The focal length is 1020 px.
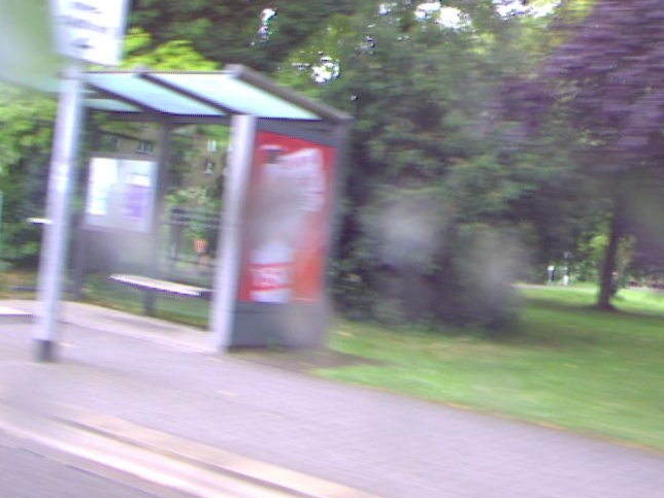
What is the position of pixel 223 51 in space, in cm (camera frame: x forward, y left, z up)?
(1606, 156, 286)

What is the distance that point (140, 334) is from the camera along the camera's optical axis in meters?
11.9

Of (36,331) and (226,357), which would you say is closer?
(226,357)

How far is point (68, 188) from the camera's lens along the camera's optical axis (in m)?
16.2

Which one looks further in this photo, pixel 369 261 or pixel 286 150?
pixel 369 261

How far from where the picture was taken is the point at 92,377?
8.94 m

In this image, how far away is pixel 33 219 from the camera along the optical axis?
16.1 m

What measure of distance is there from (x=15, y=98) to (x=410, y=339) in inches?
243

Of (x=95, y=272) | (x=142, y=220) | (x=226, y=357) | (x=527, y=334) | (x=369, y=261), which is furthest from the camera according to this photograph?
(x=527, y=334)

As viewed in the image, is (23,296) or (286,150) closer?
(286,150)

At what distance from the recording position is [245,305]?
10904 millimetres

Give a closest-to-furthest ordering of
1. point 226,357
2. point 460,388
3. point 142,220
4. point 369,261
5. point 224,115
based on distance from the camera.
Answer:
point 460,388
point 226,357
point 224,115
point 142,220
point 369,261

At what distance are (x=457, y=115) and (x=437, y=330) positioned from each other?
3.27 metres

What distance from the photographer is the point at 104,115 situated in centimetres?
1440

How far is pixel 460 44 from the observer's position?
15845mm

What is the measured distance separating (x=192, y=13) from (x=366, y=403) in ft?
29.4

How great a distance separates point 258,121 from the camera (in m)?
12.7

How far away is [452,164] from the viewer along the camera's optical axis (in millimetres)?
15135

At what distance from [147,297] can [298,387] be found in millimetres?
5069

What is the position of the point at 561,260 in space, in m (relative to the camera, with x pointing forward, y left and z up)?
(16.79, -3.86, -0.17)

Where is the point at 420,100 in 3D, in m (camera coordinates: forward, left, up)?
(14.96, -1.32, 2.09)

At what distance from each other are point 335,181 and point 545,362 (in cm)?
411

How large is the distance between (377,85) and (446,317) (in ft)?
13.5
